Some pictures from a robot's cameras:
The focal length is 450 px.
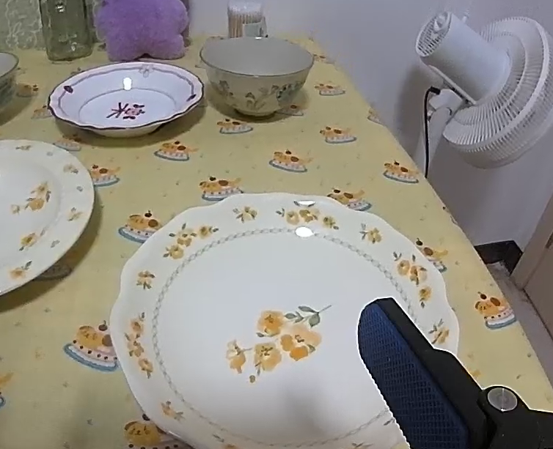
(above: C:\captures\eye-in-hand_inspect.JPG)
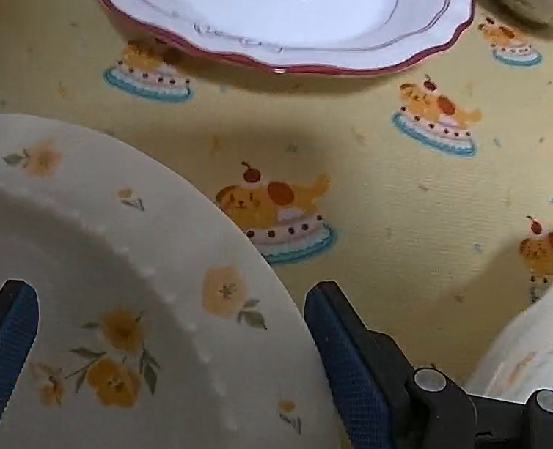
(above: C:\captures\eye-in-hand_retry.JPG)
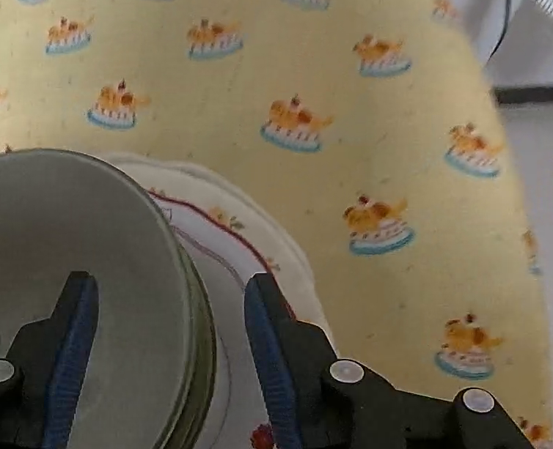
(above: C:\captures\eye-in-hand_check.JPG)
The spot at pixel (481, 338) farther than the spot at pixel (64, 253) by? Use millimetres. 96 mm
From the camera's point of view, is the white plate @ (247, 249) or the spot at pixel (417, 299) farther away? the spot at pixel (417, 299)
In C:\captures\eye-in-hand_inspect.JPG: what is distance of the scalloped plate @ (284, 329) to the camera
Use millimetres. 291 mm
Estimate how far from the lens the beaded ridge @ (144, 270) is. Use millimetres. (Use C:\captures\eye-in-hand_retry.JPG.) 105 mm
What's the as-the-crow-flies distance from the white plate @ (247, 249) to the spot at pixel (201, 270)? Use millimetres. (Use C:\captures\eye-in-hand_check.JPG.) 24 mm
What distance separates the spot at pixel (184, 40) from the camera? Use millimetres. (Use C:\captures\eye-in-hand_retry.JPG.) 132 mm
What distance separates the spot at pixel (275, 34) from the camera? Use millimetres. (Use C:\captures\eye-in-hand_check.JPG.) 292 mm
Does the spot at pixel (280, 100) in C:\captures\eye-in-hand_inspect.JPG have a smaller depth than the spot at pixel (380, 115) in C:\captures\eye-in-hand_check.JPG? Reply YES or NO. NO
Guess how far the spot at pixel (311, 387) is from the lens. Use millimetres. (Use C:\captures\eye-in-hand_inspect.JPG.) 262 mm
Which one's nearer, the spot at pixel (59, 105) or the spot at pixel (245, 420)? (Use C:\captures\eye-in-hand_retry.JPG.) the spot at pixel (245, 420)
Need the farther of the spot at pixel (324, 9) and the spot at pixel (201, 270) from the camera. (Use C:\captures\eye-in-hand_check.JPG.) the spot at pixel (324, 9)
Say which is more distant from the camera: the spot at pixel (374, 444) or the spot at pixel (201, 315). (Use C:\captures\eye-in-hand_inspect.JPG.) the spot at pixel (201, 315)
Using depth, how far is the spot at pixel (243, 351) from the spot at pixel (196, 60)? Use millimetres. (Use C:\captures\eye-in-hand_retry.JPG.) 119 mm
